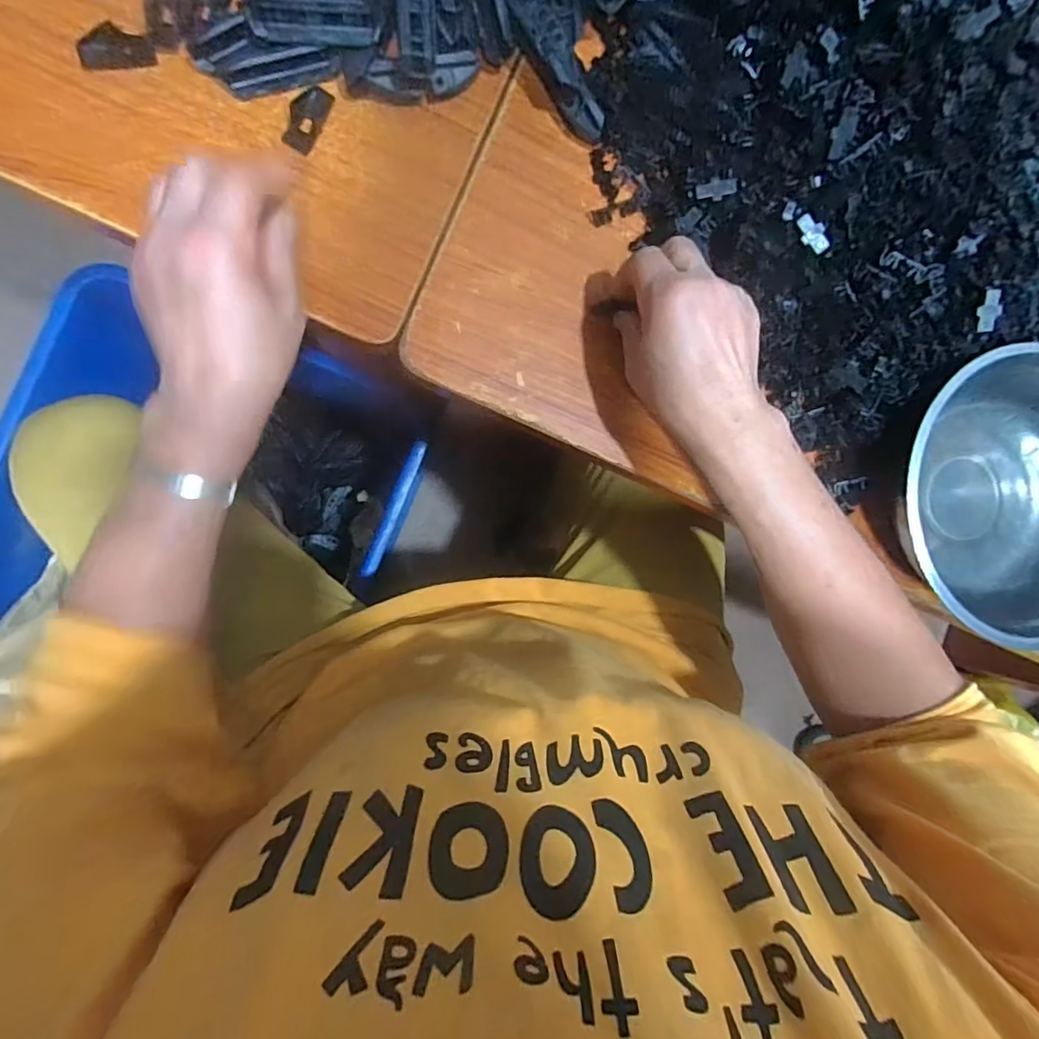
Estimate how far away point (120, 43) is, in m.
0.339
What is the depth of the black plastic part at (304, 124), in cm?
36.2
